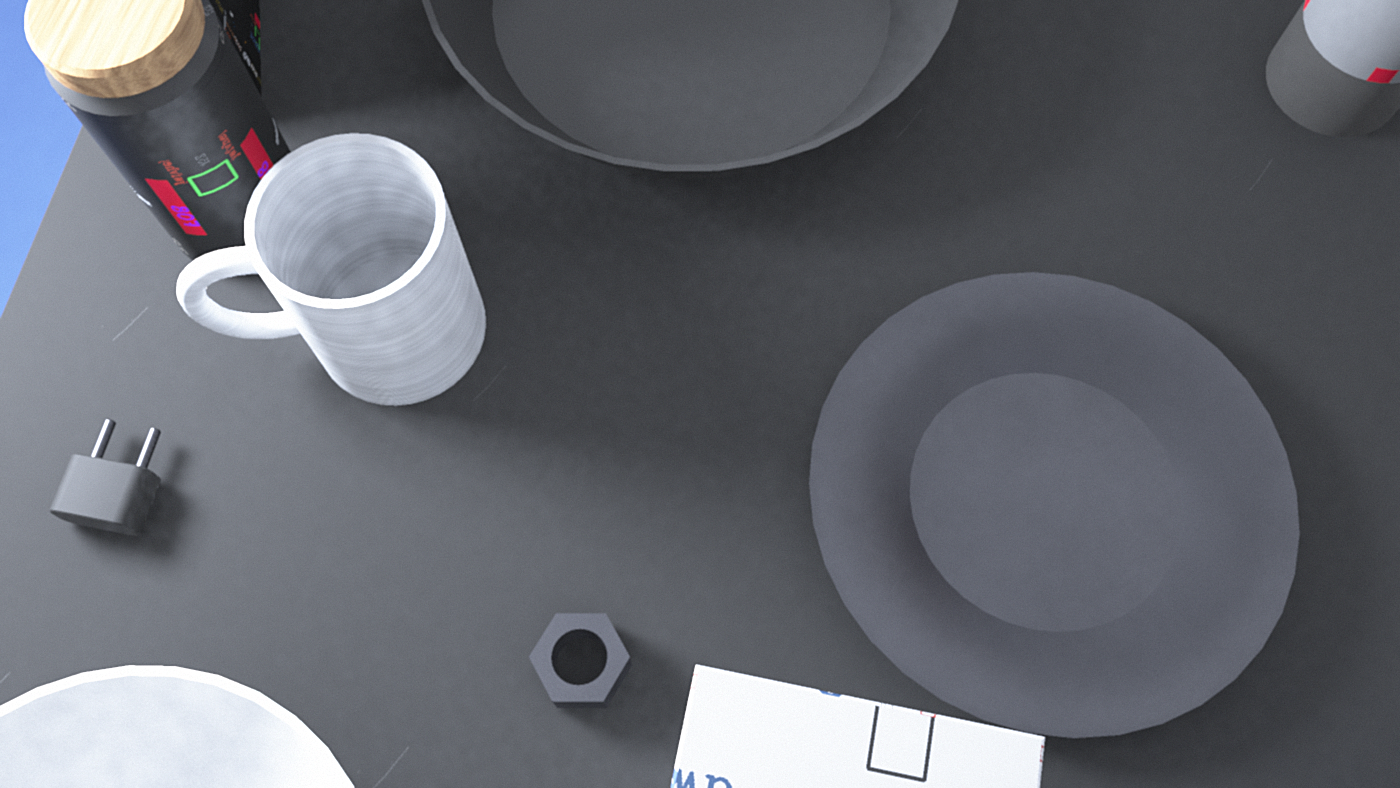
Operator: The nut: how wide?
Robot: 31 millimetres
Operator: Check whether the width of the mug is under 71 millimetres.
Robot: no
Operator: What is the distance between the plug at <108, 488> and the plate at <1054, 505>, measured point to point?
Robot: 368 millimetres
